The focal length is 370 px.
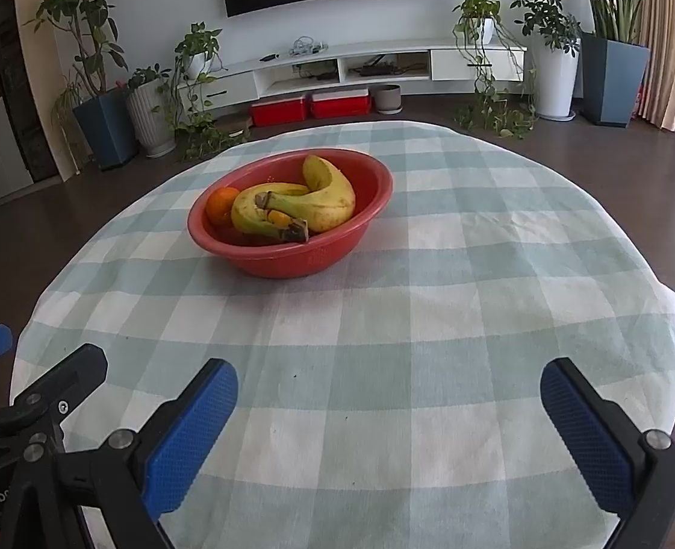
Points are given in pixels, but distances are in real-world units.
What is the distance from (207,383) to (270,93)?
2217 millimetres

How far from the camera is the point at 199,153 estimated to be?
1.989m

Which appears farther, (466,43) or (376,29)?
(376,29)

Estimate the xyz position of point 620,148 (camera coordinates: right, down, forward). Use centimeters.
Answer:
(147.1, -65.9, 143.7)

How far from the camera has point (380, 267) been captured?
0.320 metres

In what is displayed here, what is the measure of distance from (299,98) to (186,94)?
0.709 metres

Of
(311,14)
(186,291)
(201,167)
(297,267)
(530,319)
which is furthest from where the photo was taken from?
(311,14)

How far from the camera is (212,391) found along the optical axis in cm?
10.2

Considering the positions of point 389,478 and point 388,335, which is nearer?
point 389,478

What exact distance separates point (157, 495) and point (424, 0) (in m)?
2.386

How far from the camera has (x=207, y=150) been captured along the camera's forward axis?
1982mm

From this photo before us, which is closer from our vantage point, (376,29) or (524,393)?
(524,393)

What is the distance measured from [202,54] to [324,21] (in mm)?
770

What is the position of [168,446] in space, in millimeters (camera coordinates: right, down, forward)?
(-41, 40, 74)

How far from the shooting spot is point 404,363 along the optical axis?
244mm

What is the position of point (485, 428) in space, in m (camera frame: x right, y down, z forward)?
(0.085, 0.094, 0.195)

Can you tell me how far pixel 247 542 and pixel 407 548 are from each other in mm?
87

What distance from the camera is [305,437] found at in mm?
215

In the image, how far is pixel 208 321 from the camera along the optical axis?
30.7 centimetres

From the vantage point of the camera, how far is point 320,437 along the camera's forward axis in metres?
0.214

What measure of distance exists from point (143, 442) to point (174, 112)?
7.952 ft

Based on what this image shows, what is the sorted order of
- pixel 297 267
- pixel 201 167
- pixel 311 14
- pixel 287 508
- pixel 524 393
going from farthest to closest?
pixel 311 14
pixel 201 167
pixel 297 267
pixel 524 393
pixel 287 508

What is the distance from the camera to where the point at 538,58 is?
1553 millimetres
